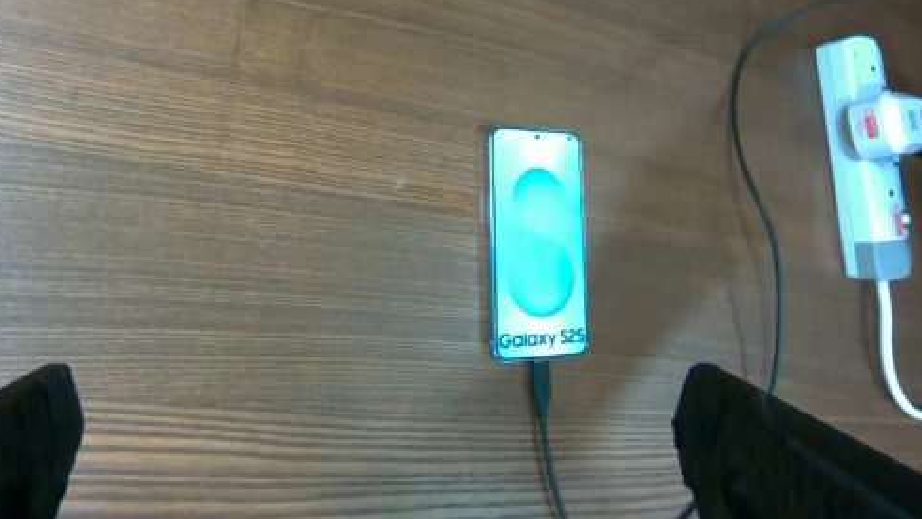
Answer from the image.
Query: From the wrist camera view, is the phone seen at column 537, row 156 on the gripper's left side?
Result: No.
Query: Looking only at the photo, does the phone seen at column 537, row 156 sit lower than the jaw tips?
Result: No.
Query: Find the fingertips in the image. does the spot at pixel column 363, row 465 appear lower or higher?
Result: Lower.
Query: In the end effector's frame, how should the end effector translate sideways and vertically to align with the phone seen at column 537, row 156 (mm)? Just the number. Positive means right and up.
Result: (99, -90)
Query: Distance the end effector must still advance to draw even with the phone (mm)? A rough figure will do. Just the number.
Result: 293
